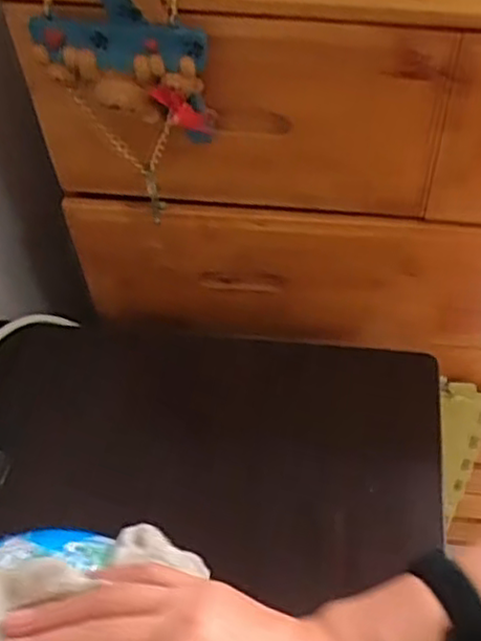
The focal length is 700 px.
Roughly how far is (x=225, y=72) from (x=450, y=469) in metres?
0.70

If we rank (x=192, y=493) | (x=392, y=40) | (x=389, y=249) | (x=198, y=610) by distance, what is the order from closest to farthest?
(x=198, y=610) → (x=392, y=40) → (x=192, y=493) → (x=389, y=249)

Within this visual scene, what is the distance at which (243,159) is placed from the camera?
2.274ft

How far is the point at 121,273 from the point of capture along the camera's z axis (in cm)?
83.0

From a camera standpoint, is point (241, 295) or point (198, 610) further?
point (241, 295)

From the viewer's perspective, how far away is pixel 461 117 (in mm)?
632

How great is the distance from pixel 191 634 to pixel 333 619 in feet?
0.26

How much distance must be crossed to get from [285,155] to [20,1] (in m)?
0.25

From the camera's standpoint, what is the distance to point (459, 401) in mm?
926

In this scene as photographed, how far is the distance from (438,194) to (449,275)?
4.41 inches

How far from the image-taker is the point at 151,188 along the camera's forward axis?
72.5cm

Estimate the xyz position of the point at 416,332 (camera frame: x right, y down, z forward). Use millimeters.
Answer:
(220, 15, 854)

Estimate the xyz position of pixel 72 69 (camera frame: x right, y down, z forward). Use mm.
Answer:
(-139, -210, 620)

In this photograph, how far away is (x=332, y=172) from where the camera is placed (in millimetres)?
694

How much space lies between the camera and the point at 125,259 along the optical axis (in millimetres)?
810

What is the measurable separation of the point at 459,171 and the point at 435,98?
0.282 feet

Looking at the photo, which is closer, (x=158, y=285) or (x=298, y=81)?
(x=298, y=81)

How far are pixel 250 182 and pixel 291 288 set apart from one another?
0.515ft

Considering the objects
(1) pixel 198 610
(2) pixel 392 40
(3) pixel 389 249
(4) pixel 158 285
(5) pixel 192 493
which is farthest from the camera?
(4) pixel 158 285

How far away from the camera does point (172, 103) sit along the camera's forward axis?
0.62 metres

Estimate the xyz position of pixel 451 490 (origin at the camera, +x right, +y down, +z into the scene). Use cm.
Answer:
(34.1, 27.5, 109.1)

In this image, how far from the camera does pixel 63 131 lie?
69.0 centimetres

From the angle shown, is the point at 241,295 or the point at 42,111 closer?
the point at 42,111
